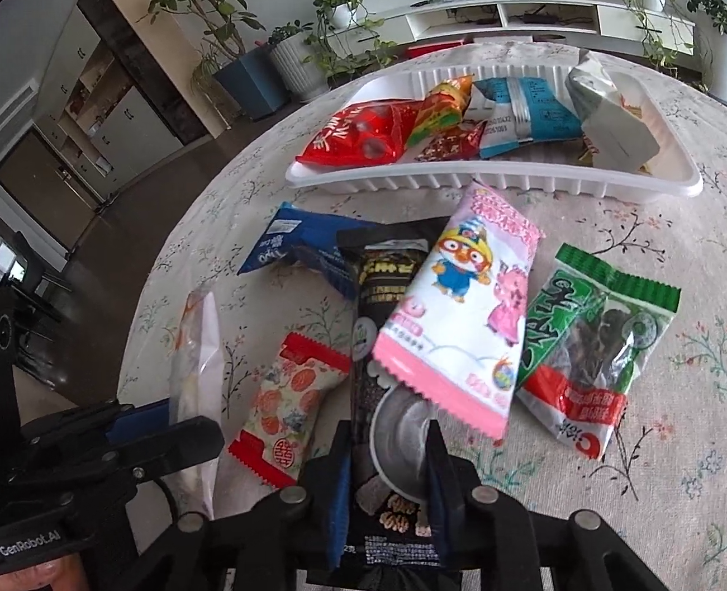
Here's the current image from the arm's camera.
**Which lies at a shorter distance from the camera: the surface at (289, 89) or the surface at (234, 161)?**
the surface at (234, 161)

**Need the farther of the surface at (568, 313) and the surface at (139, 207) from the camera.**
the surface at (139, 207)

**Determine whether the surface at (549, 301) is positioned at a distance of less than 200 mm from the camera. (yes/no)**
yes

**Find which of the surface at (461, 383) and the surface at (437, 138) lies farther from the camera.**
the surface at (437, 138)

